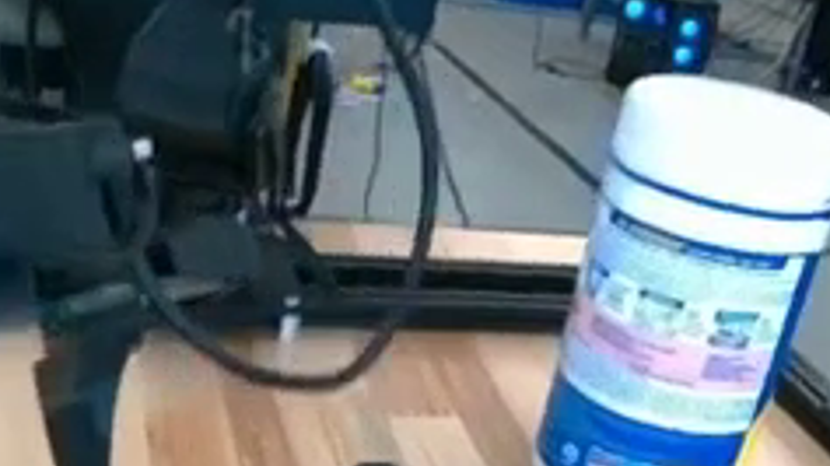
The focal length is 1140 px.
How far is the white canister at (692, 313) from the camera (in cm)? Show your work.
Real size ≈ 9.9 cm
Edge pixels: (580, 285), (790, 338)
Size in pixels = sqrt((790 - 580)^2 + (338 - 285)^2) = 217 px
Distance = focal length * real size / size in pixels = 1140 * 9.9 / 217 = 52.0 cm
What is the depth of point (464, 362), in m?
0.71
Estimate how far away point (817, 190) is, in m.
0.50
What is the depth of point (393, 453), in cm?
60.6
